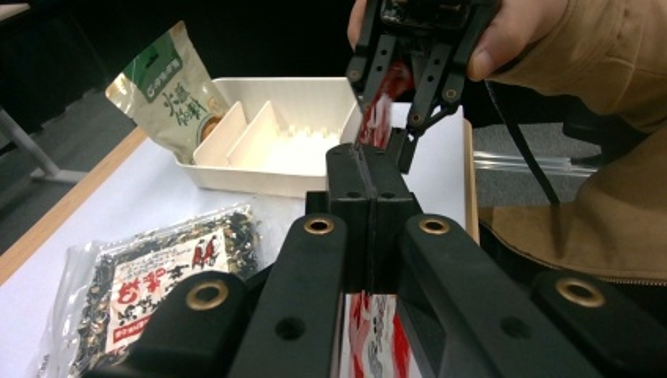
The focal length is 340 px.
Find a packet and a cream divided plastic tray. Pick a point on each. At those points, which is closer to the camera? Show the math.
Packet: pixel (162, 90), depth ≈ 40.3 cm
Cream divided plastic tray: pixel (293, 117), depth ≈ 49.4 cm
Depths: 40.3 < 49.4
Answer: packet
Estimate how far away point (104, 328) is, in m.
0.318
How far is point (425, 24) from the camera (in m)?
0.188
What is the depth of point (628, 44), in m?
0.251
